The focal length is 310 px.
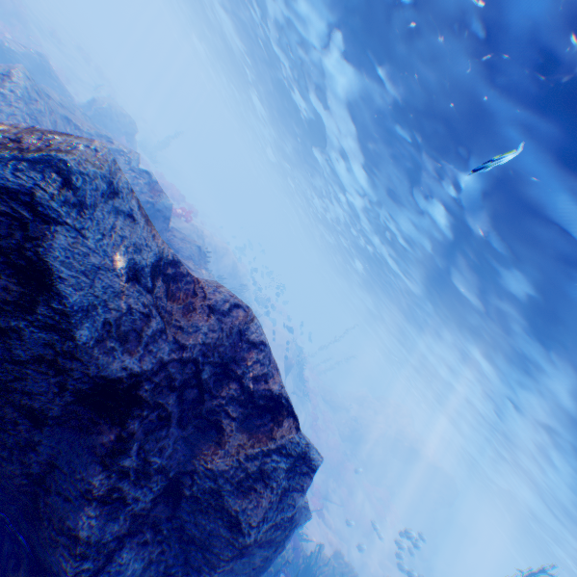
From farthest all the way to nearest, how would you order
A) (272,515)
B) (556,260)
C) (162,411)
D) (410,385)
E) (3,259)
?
(410,385), (556,260), (272,515), (162,411), (3,259)

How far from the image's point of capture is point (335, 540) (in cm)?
1768

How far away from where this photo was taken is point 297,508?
465cm

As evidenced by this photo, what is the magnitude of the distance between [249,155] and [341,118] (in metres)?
58.0

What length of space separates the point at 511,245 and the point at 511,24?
593cm

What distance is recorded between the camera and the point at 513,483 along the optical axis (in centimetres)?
2610

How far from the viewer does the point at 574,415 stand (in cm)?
1220

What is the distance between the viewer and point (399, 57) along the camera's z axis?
9.41 m

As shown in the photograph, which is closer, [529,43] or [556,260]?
[529,43]

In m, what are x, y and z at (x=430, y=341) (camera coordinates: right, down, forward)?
(11.01, 4.10, 24.28)

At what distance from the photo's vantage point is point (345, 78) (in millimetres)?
12941

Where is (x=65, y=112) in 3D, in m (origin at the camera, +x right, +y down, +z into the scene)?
(-7.25, -5.72, 9.78)

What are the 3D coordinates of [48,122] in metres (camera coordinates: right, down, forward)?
(-5.85, -4.04, 7.35)

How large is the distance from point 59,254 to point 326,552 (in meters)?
19.8

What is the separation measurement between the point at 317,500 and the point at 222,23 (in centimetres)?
3620

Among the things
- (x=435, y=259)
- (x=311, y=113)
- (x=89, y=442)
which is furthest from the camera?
(x=311, y=113)

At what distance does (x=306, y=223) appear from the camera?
48953 millimetres

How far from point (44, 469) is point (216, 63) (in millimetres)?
48006

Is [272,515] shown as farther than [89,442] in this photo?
Yes

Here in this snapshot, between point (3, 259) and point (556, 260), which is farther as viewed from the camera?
point (556, 260)

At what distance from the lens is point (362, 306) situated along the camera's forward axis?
45.9 m

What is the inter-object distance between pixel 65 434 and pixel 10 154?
252cm

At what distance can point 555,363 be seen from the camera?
11.4 m
